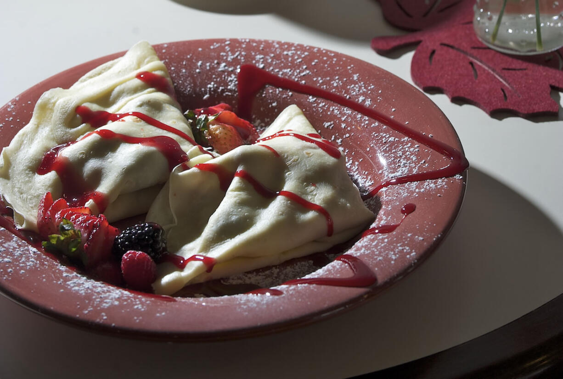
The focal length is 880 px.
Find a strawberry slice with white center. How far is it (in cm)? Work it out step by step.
Position in the image: (75, 231)
Edge pixels: (39, 210), (111, 252)
Size in the image = √((111 - 39)² + (252 - 210)²) = 83 px
Physical size ≈ 4.1 cm
Distance from the camera = focal length · physical size / size in the image = 880 · 4.1 / 83 = 43.5 cm
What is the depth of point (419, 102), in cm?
51.6
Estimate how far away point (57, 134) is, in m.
0.51
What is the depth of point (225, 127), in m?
0.52
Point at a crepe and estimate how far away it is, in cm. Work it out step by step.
Position in the image: (258, 204)
Edge pixels: (167, 240), (344, 169)
Size in the image = √((344 - 167)² + (240 - 169)²) = 191 px
Physical size ≈ 10.0 cm
Distance from the camera = focal length · physical size / size in the image = 880 · 10.0 / 191 = 46.1 cm
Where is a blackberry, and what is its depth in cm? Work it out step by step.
Position in the image: (141, 240)
Edge pixels: (113, 242), (165, 239)
Size in the image = √((165 - 113)² + (242 - 239)²) = 52 px
Physical size ≈ 2.6 cm
Distance from the camera = focal length · physical size / size in the image = 880 · 2.6 / 52 = 44.0 cm
